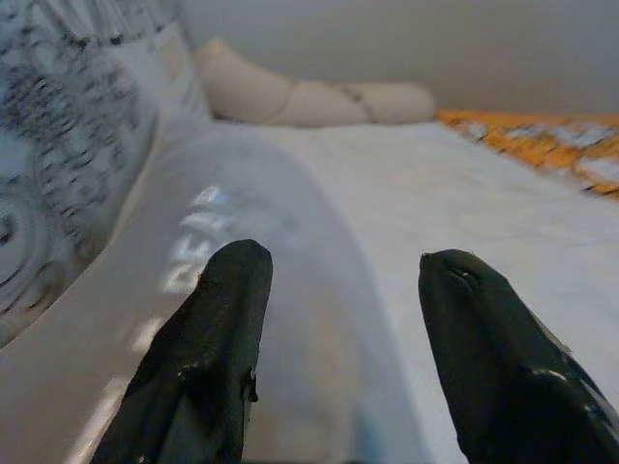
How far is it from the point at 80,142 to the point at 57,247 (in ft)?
0.208

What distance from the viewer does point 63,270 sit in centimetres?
18.9

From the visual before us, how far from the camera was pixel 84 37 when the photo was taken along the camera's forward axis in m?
0.270

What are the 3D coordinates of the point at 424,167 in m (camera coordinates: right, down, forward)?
(0.252, -0.148, 0.900)

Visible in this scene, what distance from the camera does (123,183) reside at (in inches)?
10.03

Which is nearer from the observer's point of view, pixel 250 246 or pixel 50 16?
pixel 250 246

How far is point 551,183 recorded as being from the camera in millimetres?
878

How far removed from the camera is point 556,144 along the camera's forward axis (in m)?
1.136

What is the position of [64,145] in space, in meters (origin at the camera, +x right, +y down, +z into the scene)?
(-0.125, -0.044, 0.199)

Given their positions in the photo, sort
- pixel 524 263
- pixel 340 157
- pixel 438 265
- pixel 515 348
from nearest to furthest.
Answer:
pixel 515 348, pixel 438 265, pixel 524 263, pixel 340 157

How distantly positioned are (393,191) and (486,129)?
638 millimetres

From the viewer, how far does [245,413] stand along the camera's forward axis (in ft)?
0.244

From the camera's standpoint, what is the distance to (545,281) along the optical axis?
0.545 m

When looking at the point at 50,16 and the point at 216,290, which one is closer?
the point at 216,290

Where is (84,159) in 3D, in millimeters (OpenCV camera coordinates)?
(-124, -40, 215)

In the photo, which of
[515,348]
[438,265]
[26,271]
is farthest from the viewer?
[26,271]

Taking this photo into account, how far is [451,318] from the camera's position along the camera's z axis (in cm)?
7.9

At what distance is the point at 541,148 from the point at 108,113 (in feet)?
3.741

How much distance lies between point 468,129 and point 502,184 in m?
0.433

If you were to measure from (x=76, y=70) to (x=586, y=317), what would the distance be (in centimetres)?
57.5

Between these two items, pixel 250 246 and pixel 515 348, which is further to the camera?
pixel 250 246

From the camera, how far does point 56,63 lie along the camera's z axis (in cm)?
21.6

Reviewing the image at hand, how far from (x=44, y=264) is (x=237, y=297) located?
0.150 m
